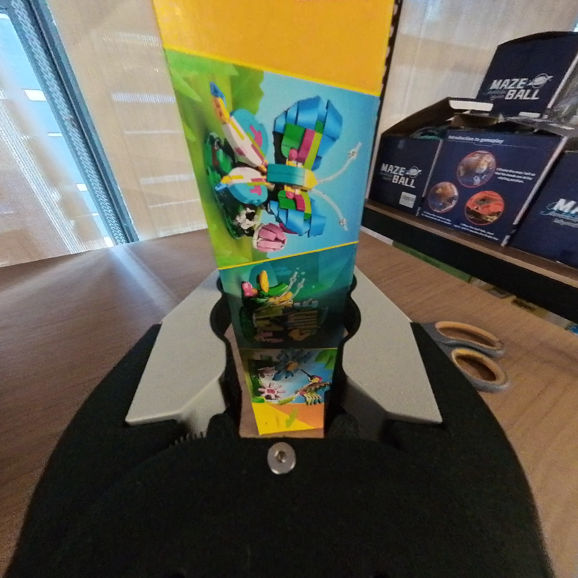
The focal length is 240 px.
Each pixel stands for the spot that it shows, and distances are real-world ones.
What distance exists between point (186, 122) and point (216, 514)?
0.303 feet

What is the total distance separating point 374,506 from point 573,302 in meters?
0.552

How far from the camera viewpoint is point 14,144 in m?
0.344

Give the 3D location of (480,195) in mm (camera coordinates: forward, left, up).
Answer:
(473, -374, 182)

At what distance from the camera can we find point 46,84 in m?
0.331

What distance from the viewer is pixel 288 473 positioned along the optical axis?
49 mm

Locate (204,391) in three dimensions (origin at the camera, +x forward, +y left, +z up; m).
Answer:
(0.067, 0.023, -0.028)

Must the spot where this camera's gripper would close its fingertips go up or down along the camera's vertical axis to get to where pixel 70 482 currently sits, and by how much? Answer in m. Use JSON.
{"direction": "down", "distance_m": 0.054}

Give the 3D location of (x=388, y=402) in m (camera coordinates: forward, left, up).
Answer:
(0.064, -0.026, -0.030)

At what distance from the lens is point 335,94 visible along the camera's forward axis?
69mm

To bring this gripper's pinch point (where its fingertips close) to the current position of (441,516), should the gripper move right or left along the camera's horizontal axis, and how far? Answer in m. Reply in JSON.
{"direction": "right", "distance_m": 0.027}

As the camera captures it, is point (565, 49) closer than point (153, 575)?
No

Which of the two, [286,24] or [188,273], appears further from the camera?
[188,273]

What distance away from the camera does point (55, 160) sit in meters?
0.372

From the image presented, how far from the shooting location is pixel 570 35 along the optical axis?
0.485 metres

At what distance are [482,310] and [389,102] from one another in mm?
569

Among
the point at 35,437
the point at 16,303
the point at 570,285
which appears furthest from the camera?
the point at 570,285

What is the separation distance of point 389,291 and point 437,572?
34.2cm

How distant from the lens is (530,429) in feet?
0.659

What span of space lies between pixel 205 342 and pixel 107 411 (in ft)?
0.099

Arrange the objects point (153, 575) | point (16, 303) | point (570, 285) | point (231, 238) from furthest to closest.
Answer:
1. point (570, 285)
2. point (16, 303)
3. point (231, 238)
4. point (153, 575)

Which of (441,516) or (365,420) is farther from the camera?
(365,420)

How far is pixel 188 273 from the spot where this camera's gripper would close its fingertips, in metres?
0.289

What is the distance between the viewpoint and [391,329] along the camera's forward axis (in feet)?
0.286

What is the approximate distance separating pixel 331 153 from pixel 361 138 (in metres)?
0.010

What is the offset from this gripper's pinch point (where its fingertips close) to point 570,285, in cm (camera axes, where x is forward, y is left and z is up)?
(22.9, -44.4, -0.9)

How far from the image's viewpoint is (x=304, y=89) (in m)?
0.067
